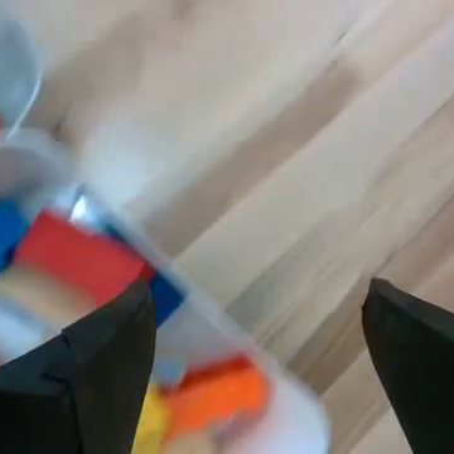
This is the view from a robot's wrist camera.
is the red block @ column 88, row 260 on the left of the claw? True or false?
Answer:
True.
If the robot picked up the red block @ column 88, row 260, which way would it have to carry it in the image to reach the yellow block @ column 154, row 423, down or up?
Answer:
Down.
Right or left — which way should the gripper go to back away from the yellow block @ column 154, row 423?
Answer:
Right.
